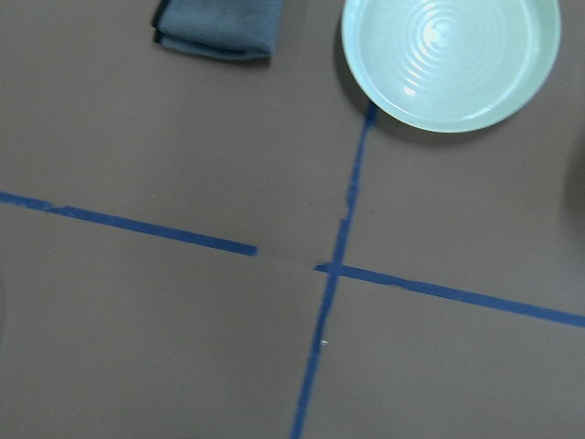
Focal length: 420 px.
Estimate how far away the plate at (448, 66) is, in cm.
36.4
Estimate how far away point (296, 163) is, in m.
0.384
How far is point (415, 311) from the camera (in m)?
0.377
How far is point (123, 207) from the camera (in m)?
0.389
